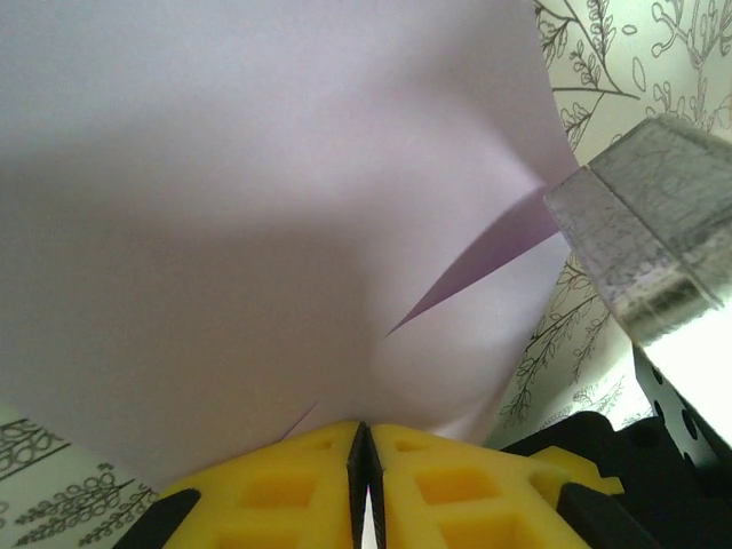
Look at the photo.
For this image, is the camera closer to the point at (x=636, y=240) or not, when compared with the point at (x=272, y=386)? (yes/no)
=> Yes
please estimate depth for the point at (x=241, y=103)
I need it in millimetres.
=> It's roughly 61 mm from the lens.
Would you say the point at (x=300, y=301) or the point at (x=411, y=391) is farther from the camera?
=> The point at (x=411, y=391), I'd say.
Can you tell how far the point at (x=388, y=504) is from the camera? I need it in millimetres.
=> Roughly 66 mm from the viewpoint.
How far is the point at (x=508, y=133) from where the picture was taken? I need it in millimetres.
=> Somewhere near 90 mm.
